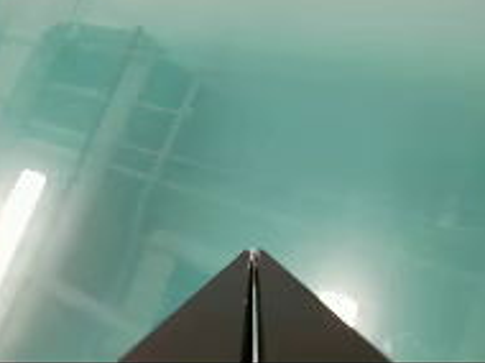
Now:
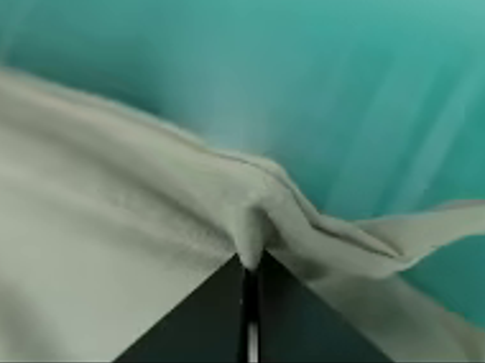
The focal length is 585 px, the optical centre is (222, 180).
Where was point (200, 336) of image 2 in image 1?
on the gripper
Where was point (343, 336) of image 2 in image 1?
on the gripper
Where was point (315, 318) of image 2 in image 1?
on the gripper
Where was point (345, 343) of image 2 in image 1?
on the gripper
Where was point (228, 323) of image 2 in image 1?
on the gripper
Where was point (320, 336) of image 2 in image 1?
on the gripper
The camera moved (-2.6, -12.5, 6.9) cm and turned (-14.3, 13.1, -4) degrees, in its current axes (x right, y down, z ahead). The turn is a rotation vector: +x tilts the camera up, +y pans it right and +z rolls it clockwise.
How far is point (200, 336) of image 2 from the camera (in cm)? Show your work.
Same point in image 1: it moves with the camera, so can't triangulate
Estimated depth ≈ 11.3 cm
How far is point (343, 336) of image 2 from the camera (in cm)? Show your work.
Same point in image 1: it moves with the camera, so can't triangulate
Estimated depth ≈ 11.2 cm
